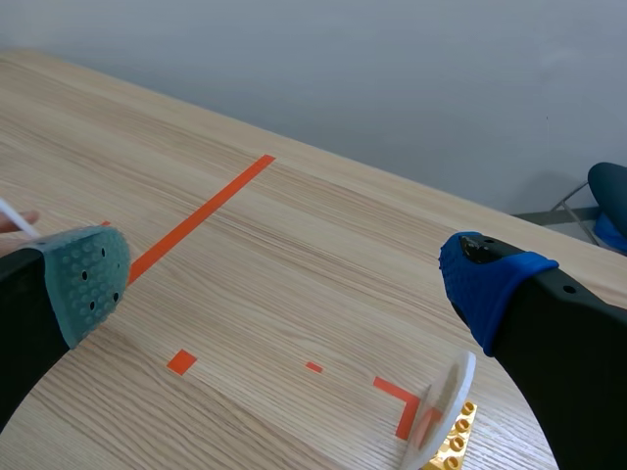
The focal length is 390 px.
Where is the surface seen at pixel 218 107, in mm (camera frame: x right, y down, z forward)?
(-261, -326, 989)

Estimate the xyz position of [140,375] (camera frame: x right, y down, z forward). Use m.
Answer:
(-0.158, 0.126, 0.334)

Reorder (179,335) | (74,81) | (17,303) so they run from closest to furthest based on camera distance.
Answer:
(17,303), (179,335), (74,81)

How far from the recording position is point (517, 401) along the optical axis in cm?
34.4

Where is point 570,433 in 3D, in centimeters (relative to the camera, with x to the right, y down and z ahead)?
(4.8, 3.8, 7.2)

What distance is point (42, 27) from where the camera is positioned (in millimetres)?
767

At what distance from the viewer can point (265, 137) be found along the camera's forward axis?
0.625 m

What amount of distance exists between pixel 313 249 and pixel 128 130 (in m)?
0.380

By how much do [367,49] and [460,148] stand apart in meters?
0.486

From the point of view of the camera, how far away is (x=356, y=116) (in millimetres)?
1090

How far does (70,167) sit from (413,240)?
0.480 m

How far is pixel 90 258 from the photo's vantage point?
8.8 centimetres

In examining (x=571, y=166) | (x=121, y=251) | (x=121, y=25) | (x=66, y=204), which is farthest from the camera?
(x=571, y=166)

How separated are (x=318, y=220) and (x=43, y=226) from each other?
0.329 metres

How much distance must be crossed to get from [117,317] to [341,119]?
34.07 inches

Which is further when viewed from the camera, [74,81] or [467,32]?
[467,32]

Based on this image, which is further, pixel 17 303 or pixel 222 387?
pixel 222 387

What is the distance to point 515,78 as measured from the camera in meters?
1.103

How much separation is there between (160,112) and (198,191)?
23.5cm

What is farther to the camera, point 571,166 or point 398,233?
point 571,166

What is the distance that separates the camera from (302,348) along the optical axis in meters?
0.367

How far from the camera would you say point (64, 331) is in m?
0.083

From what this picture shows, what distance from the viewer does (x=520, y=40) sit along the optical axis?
1.021 meters
